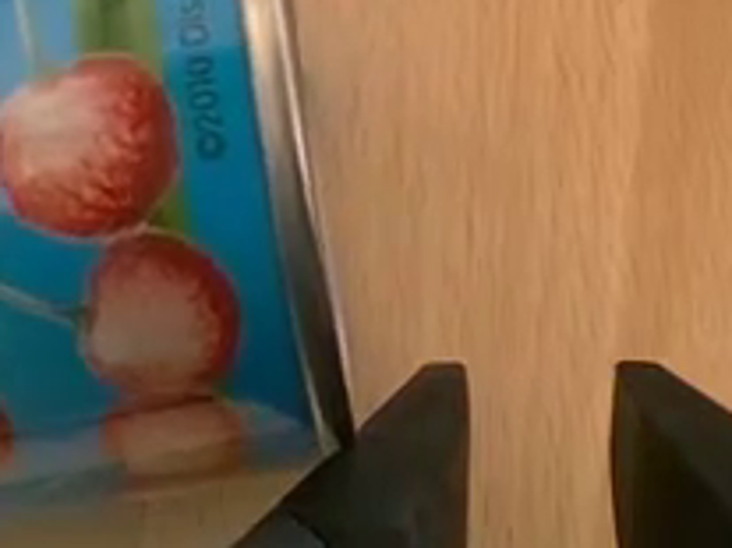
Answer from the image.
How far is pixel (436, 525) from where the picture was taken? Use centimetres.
About 7.5cm from the camera.

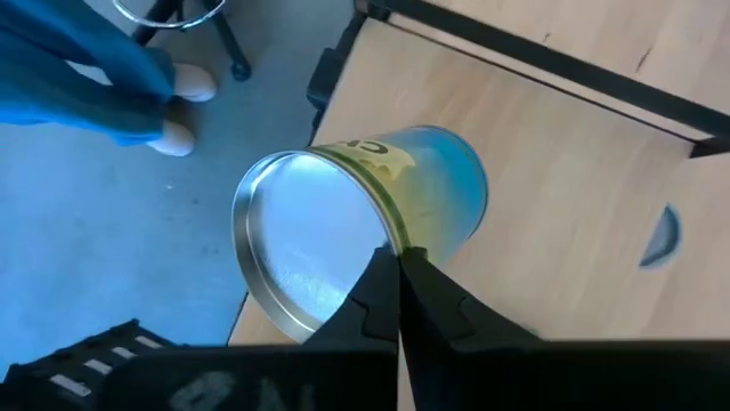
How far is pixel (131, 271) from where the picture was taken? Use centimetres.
About 115.2cm from the camera.

